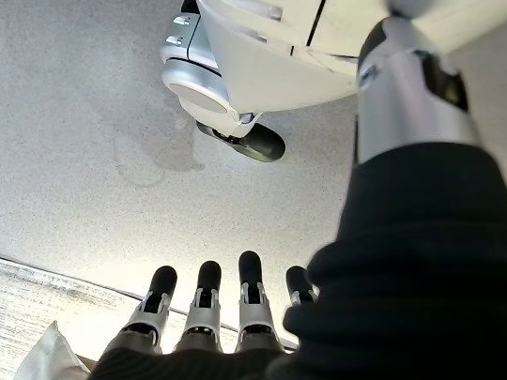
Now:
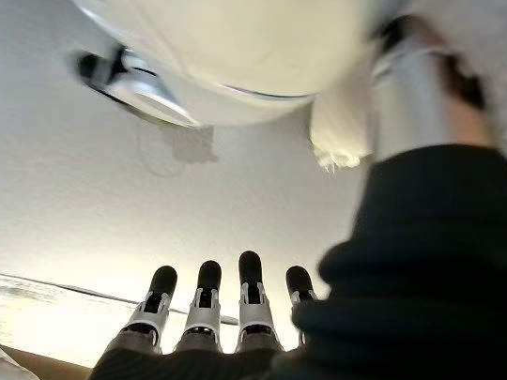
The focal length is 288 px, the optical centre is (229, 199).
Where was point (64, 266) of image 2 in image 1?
[127, 271]
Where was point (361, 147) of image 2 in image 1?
hidden
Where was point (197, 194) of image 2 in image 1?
[272, 211]
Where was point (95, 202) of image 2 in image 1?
[170, 209]
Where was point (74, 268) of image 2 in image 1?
[137, 275]
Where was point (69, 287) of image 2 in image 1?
[129, 294]
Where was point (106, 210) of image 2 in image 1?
[179, 219]
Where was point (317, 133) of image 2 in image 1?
hidden
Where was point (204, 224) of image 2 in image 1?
[274, 242]
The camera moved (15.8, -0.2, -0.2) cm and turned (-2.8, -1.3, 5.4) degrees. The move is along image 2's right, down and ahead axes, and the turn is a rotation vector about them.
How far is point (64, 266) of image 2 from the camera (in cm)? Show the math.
Match in image 1: (127, 271)
Lens distortion: small
With the camera's turn undone = (127, 271) rotated by (2.8, 1.3, -5.4) degrees = (142, 265)
Parallax in x = 142 - 64 = 78 px
Pixels from centre = 142 - 229 = -87 px
Depth = (focal length * move right - pixels from centre * move ahead) / parallax = (288 * 15.8 - (-87) * (-0.2)) / 78 = (4550.4 - 17.4) / 78 = 4533 / 78 = 58.1 cm
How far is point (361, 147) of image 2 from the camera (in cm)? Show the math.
Match in image 1: hidden, so can't triangulate
Estimated depth: about 47.3 cm
